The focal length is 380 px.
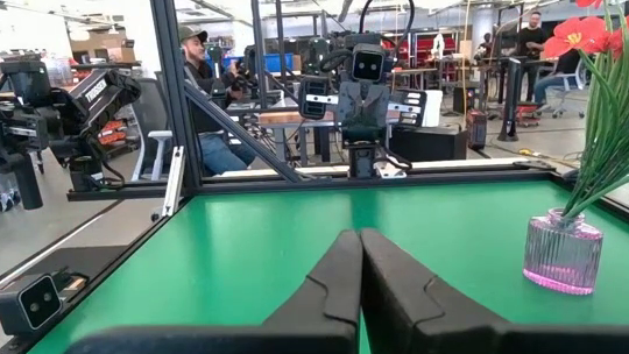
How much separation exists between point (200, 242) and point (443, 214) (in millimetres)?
390

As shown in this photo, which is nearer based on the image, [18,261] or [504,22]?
[18,261]

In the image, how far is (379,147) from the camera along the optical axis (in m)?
0.76

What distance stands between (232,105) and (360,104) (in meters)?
2.02

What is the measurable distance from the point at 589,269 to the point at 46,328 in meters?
0.56

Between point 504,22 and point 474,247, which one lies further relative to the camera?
point 504,22

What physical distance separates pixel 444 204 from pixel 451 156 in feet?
6.67

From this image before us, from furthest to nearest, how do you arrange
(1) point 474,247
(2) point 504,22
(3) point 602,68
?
1. (2) point 504,22
2. (1) point 474,247
3. (3) point 602,68

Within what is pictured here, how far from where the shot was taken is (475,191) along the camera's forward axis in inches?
28.10

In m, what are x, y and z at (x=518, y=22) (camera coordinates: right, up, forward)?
(2.438, 1.838, 4.516)

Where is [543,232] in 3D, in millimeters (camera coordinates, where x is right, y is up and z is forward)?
(244, -59, 399)

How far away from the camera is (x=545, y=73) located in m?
4.72

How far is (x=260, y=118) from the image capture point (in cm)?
209.3

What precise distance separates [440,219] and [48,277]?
52.9cm

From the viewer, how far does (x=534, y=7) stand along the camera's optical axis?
447.5 cm

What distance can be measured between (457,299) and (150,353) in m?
0.05

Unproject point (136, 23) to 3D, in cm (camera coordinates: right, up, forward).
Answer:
(-218.7, 188.5, 467.6)

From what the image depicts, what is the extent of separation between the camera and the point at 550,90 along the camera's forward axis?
4.73m

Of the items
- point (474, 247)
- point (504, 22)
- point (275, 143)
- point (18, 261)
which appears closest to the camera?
point (474, 247)

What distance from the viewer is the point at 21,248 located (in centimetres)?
271.2

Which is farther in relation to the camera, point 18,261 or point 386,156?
point 18,261

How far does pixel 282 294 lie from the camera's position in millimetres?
428

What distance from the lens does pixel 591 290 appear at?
1.250 ft
